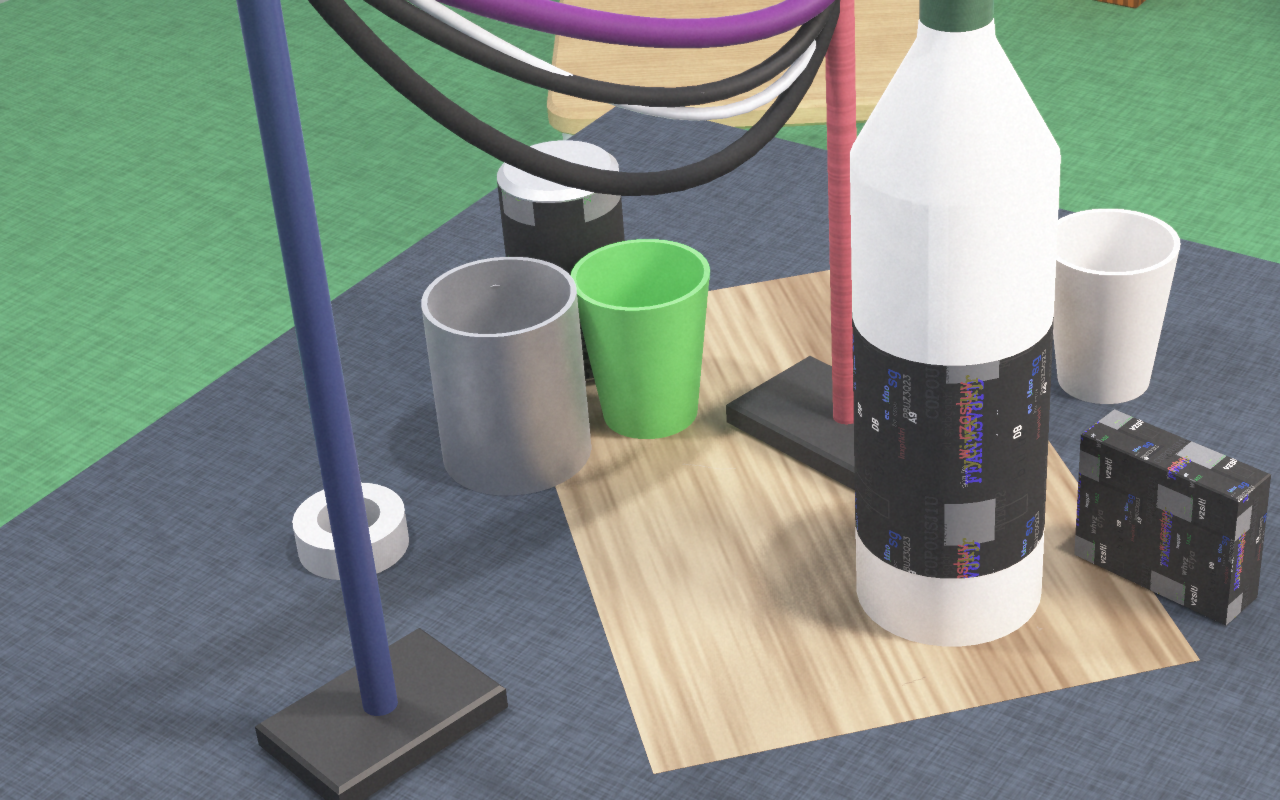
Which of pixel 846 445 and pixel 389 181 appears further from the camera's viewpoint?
pixel 389 181

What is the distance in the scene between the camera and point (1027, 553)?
3.318 ft

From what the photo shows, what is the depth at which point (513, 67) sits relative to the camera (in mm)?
899

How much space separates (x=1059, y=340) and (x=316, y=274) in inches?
18.45

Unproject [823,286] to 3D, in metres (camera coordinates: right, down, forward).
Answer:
(0.108, -0.067, 1.301)

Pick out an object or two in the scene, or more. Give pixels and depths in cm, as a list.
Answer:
- mug (510, 378): 110.7 cm

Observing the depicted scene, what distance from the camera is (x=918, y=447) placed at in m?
0.967

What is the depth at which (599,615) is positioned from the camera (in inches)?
41.73

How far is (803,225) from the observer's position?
4.475 ft

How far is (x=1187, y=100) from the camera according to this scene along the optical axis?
129.84 inches

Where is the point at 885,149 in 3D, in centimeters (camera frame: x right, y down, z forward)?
(10.1, -10.3, 90.9)

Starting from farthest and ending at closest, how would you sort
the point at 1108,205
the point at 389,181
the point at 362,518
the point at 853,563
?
1. the point at 389,181
2. the point at 1108,205
3. the point at 853,563
4. the point at 362,518

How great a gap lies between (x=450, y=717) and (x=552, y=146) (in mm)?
359

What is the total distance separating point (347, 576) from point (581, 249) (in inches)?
11.73

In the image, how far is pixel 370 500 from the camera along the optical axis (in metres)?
1.120

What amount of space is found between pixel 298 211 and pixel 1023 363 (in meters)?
0.317

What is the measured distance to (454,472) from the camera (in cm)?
115.7

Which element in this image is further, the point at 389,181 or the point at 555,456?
the point at 389,181
